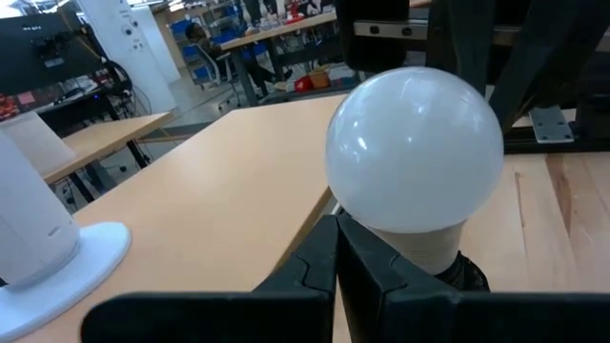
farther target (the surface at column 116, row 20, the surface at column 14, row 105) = surface at column 116, row 20
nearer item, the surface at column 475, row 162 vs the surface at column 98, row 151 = surface at column 475, row 162
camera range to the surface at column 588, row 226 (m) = 0.38
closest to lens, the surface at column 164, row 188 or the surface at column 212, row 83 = surface at column 164, row 188
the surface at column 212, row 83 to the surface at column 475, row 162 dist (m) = 5.71
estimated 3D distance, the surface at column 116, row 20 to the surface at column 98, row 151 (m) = 4.34
